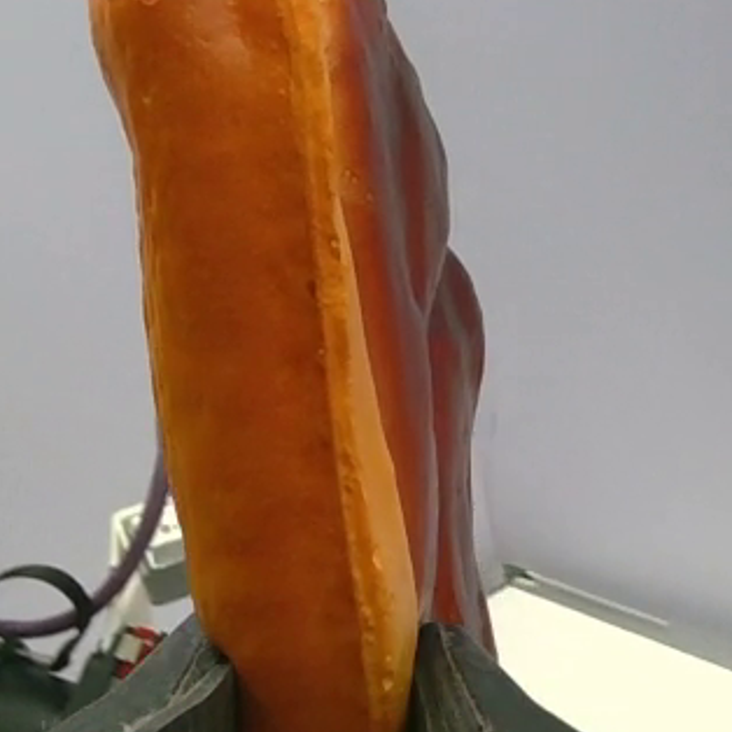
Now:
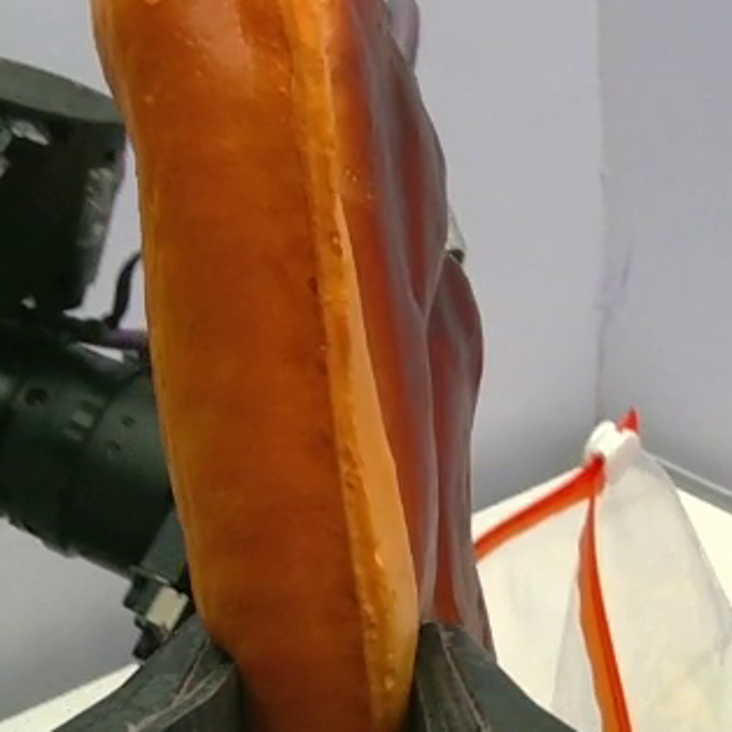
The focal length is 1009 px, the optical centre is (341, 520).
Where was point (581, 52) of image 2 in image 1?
hidden
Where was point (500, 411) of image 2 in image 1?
hidden
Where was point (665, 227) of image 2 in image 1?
[515, 378]
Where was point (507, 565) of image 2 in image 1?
hidden
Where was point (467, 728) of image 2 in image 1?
on the gripper
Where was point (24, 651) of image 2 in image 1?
out of view
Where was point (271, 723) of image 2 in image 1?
on the gripper
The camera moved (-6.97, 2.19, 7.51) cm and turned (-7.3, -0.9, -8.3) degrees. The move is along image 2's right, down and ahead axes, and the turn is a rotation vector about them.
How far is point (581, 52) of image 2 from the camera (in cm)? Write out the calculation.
In image 1: hidden, so can't triangulate
Estimated depth ≈ 83.7 cm
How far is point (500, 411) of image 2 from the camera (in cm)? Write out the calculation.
In image 1: hidden, so can't triangulate
Estimated depth ≈ 92.3 cm
